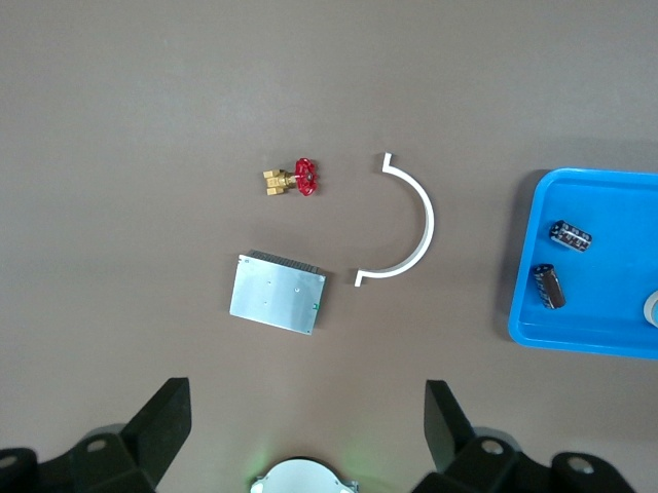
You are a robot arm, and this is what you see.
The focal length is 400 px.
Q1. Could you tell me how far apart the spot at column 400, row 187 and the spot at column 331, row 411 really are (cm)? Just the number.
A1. 39.2

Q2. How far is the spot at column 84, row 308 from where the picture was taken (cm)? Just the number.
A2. 66.4

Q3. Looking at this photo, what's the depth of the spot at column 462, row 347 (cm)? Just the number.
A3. 63.0

